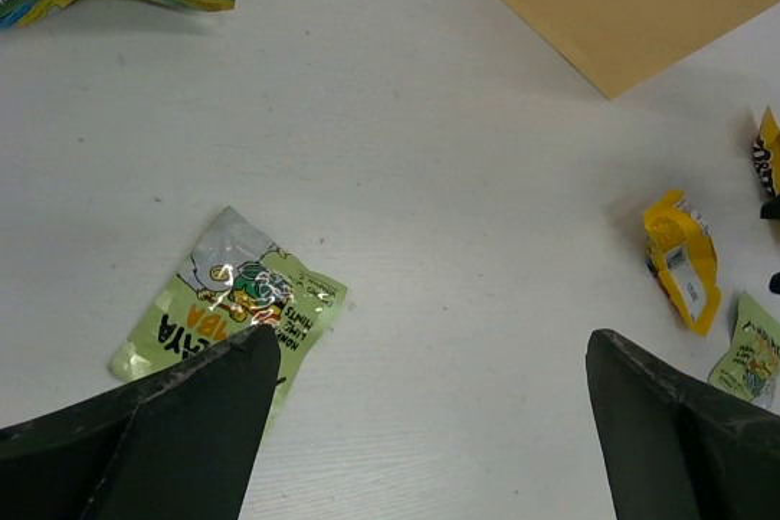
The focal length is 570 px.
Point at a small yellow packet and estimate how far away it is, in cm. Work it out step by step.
Location: (682, 260)
Edge pixels: (660, 281), (713, 246)
Size in pixels = √((713 − 660)² + (281 − 246)²) = 64 px
Physical size ≈ 5.3 cm
Depth = focal length × physical size ÷ size in pixels = 570 × 5.3 ÷ 64 = 47.2 cm
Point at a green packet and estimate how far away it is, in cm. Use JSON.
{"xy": [238, 281], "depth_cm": 32.6}
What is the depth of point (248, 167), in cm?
34.1
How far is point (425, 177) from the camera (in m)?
0.397
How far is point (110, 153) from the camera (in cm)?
30.7
